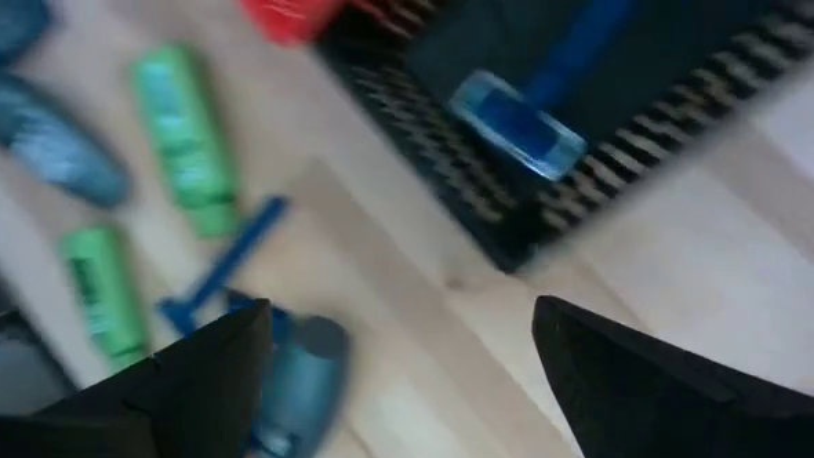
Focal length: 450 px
distance gripper fingertips→the black basket @ (484, 207)? 0.065 metres
distance gripper fingertips→the blue stick @ (524, 117)? 0.104 metres
